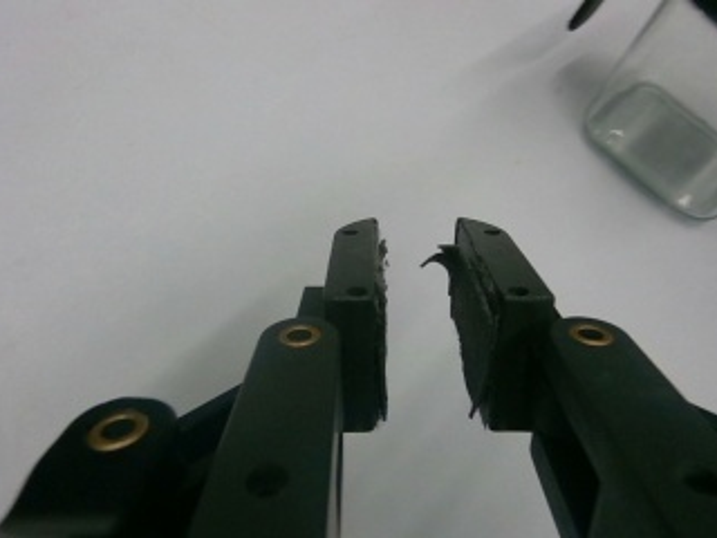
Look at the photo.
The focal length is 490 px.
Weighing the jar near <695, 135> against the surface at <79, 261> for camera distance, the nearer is the surface at <79, 261>.
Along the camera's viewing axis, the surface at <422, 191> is 0.186 m out.
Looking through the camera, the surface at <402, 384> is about 0.148 m away.
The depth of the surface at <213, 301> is 0.153 m.
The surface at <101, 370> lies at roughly 0.138 m from the camera.
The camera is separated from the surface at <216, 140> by 0.184 m.
